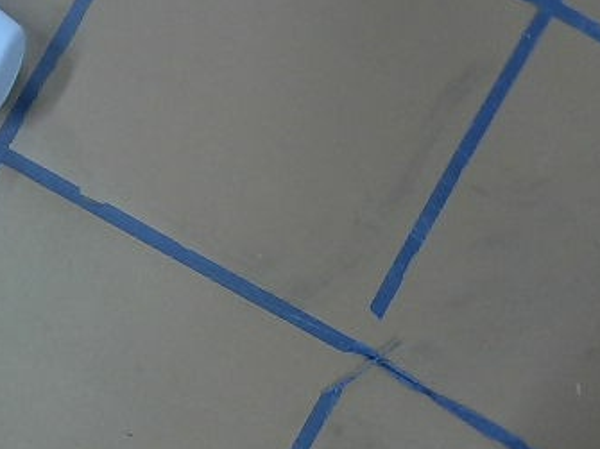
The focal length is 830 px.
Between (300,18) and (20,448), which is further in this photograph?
(300,18)

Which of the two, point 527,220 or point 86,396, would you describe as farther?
point 527,220

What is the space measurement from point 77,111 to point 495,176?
25.1 centimetres

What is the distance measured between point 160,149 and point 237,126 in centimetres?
4.8

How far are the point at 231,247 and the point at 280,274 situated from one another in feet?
0.108

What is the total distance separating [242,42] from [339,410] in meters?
0.227

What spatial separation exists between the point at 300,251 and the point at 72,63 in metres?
0.175

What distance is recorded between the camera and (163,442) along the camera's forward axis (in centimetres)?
48.1

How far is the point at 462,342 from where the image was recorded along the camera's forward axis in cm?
50.4

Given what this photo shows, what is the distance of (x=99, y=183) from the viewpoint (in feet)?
1.592

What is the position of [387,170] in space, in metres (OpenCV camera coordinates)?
(0.052, -0.032, 0.504)

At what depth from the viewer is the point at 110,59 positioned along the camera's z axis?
0.490 meters

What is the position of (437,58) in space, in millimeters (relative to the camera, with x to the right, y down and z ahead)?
(81, -99, 510)

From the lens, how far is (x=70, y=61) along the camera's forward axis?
0.487 metres

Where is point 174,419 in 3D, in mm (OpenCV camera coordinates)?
(-74, 115, 483)

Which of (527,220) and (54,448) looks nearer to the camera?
(54,448)

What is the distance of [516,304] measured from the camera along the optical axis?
0.508 metres

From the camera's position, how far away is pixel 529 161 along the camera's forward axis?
513 millimetres

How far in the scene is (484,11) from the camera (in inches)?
20.27

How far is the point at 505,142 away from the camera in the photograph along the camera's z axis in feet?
1.681

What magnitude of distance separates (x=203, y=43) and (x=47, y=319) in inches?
7.40
